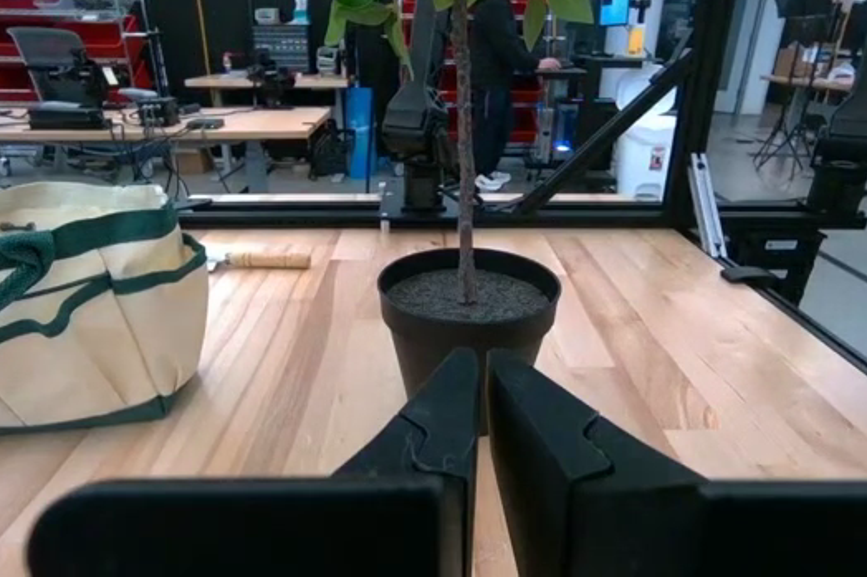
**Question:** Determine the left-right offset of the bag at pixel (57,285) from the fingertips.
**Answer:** Left: 23.7 cm

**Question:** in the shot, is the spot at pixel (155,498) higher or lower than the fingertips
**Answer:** Lower

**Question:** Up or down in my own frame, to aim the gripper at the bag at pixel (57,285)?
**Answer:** Down

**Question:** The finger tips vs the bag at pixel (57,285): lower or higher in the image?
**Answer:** Lower

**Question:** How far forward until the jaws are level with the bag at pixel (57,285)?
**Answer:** 20.1 cm

